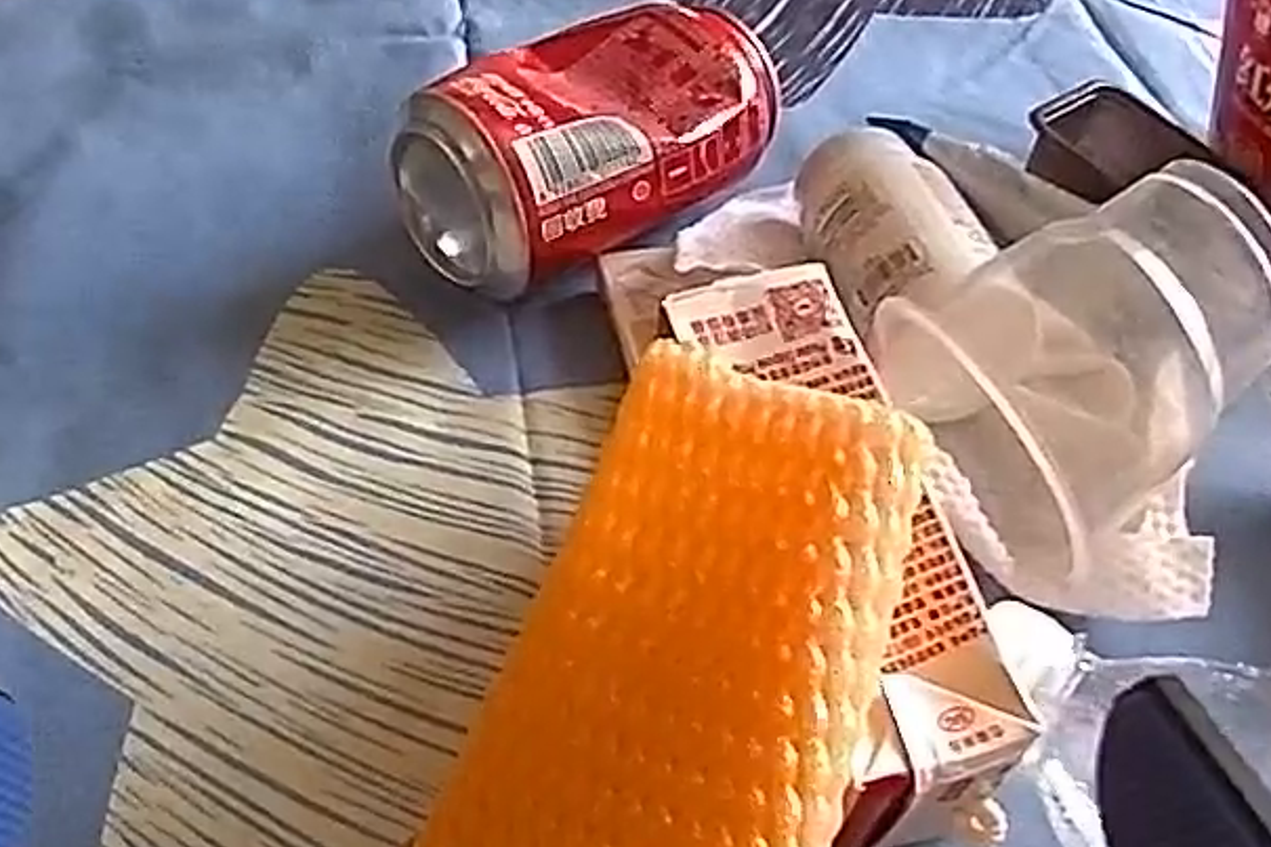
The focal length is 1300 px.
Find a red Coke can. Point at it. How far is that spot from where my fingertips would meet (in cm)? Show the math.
Where the fingertips would meet: at (558, 673), depth: about 13.1 cm
Red Coke can: at (545, 156), depth: about 34.3 cm
Forward = object depth - fingertip depth = 34.3 - 13.1 = 21.2 cm
Right of the fingertips: about -0.4 cm
Down from the fingertips: about -8.3 cm
Straight-line distance = sqrt(forward^2 + right^2 + down^2) = sqrt(21.2^2 + (-0.4)^2 + (-8.3)^2) = 22.8 cm
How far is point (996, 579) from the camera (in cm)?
28.9
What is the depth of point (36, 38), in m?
0.500
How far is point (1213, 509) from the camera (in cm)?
30.7
